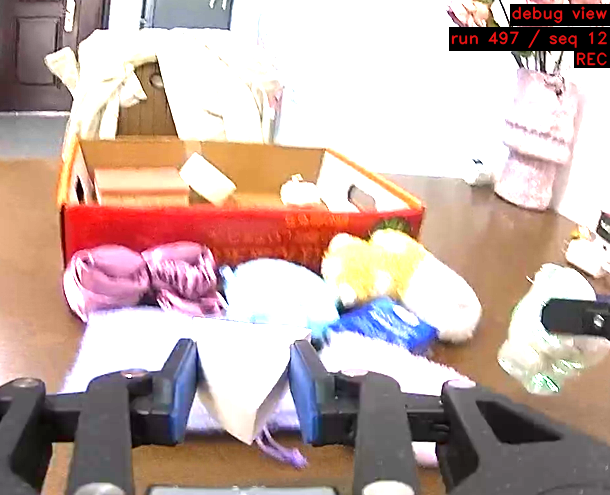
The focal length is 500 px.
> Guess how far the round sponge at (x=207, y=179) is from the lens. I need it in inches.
Roughly 21.8in from the viewpoint.
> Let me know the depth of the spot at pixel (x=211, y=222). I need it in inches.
Close to 15.3in.
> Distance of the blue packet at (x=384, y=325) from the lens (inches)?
I'd say 14.0in.
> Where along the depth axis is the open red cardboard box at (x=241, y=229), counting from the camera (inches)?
The open red cardboard box at (x=241, y=229) sits about 15.8in away.
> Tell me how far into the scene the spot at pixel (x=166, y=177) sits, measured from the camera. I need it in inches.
That's 21.6in.
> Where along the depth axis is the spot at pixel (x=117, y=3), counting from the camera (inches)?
Approximately 158.7in.
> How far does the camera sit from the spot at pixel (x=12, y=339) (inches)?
11.6in or so.
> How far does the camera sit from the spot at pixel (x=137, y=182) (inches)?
It's roughly 20.6in from the lens.
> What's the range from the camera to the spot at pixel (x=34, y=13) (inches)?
147.9in, roughly.
